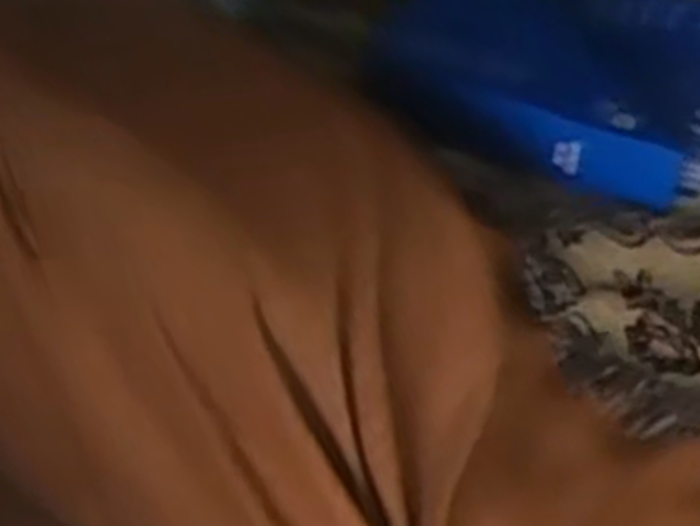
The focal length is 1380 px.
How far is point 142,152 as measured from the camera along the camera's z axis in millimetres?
972

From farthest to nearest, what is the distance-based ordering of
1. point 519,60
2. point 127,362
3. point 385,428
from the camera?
1. point 519,60
2. point 127,362
3. point 385,428

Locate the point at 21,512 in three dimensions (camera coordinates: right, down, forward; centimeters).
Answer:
(-28.1, 21.4, 121.8)

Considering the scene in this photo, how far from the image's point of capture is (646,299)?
1081 mm

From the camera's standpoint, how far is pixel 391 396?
96.7 centimetres

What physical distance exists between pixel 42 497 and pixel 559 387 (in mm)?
468

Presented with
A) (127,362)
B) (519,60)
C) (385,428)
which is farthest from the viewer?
(519,60)

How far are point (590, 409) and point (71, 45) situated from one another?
0.474 metres

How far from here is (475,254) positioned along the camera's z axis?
1.054 meters

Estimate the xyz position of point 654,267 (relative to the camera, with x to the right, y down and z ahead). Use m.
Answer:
(0.246, 0.004, 1.108)

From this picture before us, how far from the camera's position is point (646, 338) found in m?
1.054

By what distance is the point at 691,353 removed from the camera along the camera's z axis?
3.438 ft

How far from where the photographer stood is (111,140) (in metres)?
0.978

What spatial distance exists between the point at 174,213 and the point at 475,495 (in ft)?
0.938

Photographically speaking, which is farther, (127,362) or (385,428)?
(127,362)

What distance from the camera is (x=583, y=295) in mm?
1070

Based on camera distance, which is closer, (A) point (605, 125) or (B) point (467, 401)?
(B) point (467, 401)

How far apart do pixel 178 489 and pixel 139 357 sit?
0.110 metres

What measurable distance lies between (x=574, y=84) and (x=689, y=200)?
16.1cm

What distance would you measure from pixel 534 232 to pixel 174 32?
0.325 meters

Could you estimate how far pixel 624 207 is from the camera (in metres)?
1.155

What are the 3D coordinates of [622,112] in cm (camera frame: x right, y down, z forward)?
(22.8, -12.6, 114.6)

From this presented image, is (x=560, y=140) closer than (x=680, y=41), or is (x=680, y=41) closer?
(x=560, y=140)
